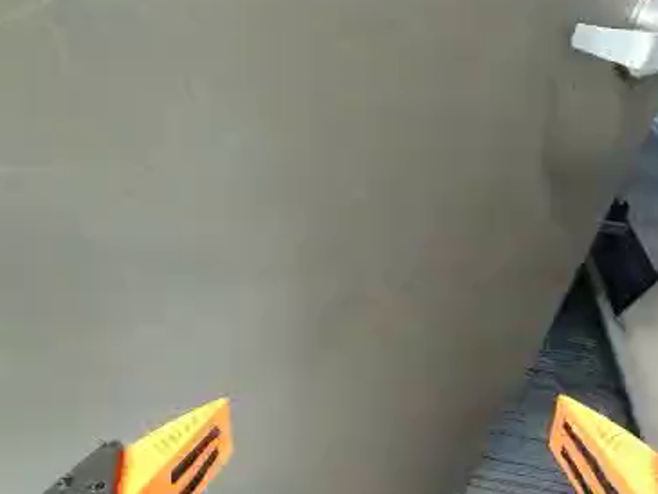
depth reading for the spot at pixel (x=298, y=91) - 29.2 cm
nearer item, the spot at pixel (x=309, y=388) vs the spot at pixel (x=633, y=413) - the spot at pixel (x=309, y=388)
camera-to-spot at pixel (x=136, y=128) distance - 26.8 cm
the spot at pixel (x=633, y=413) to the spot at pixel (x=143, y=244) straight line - 139.9 cm
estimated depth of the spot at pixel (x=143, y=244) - 30.4 cm
